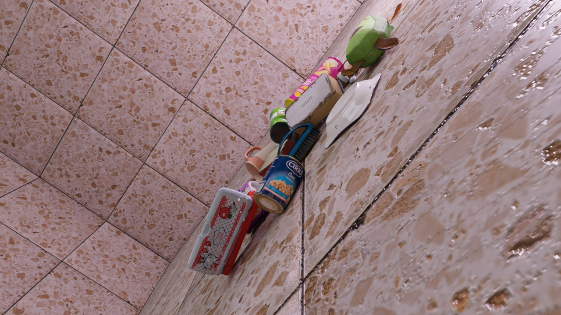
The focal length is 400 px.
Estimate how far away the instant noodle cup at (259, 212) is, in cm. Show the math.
Edges: (248, 181), (258, 226)
Real span across the view ≈ 11.5 cm
Span in pixels = √((258 − 248)² + (226 − 181)²) = 46 px
Distance from the camera = focal length × real span ÷ span in pixels = 400 × 11.5 ÷ 46 = 100.0 cm
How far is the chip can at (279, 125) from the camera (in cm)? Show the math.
Edges: (278, 107), (279, 143)
Real span across the view ≈ 11.3 cm
Span in pixels = √((279 − 278)² + (143 − 107)²) = 36 px
Distance from the camera = focal length × real span ÷ span in pixels = 400 × 11.3 ÷ 36 = 125.6 cm
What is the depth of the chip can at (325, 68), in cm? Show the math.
Edges: (285, 107), (336, 57)
Real span across the view ≈ 22.0 cm
Span in pixels = √((336 − 285)² + (107 − 57)²) = 71 px
Distance from the camera = focal length × real span ÷ span in pixels = 400 × 22.0 ÷ 71 = 123.9 cm
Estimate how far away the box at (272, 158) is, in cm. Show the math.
Edges: (258, 173), (292, 140)
Real span across the view ≈ 13.5 cm
Span in pixels = √((292 − 258)² + (173 − 140)²) = 47 px
Distance from the camera = focal length × real span ÷ span in pixels = 400 × 13.5 ÷ 47 = 114.9 cm
